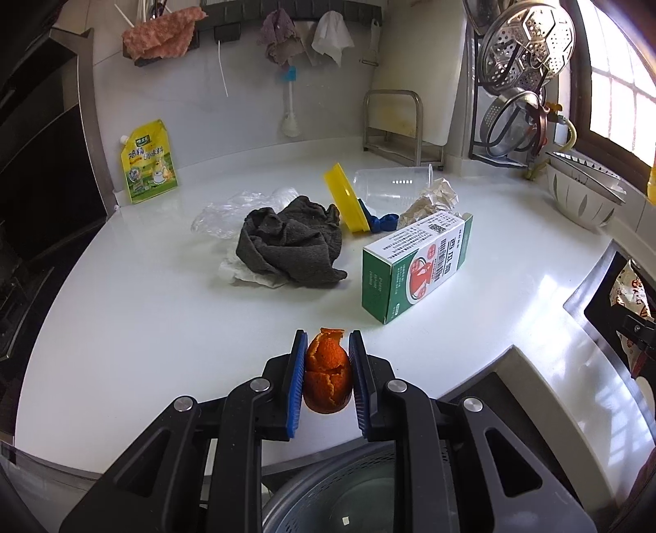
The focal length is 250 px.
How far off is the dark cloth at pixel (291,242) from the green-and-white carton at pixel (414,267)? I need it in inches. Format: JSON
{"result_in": 3.9}
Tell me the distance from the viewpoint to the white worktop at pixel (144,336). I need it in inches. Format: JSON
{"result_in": 6.4}
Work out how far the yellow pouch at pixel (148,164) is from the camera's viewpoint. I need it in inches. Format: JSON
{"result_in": 16.6}
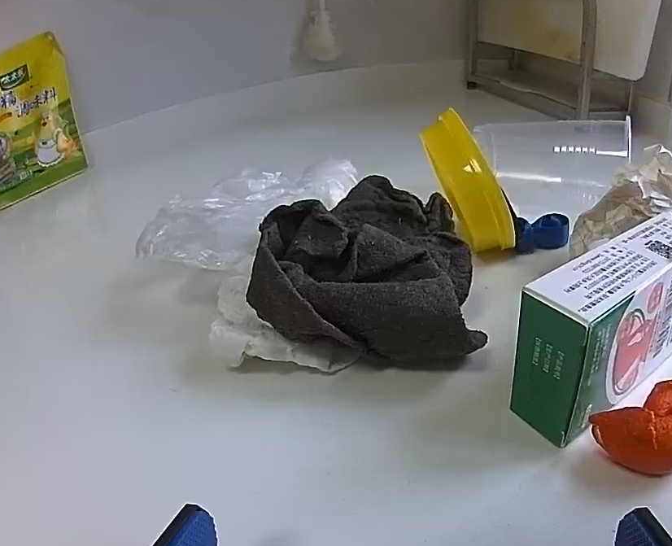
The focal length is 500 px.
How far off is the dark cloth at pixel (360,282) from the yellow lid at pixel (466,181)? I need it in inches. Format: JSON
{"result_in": 3.0}
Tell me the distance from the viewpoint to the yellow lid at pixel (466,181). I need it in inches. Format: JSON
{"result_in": 8.4}
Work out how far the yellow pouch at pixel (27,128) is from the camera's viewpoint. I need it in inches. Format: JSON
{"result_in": 18.4}
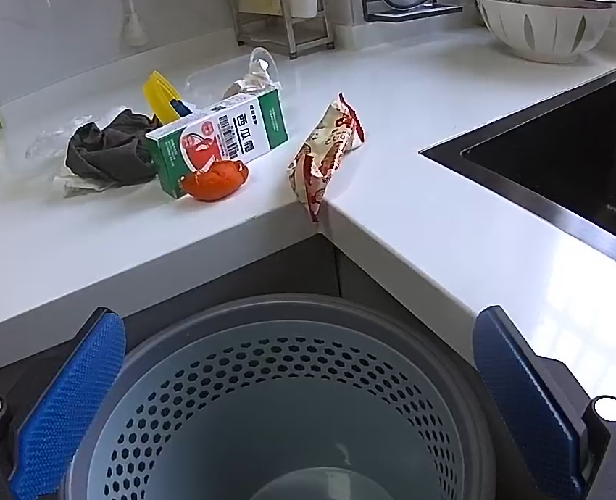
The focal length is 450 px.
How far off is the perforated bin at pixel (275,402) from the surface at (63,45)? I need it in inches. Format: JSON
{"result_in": 26.9}
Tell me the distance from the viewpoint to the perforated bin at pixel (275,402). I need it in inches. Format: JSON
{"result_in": 15.3}
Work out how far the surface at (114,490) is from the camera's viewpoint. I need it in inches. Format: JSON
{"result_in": 10.8}
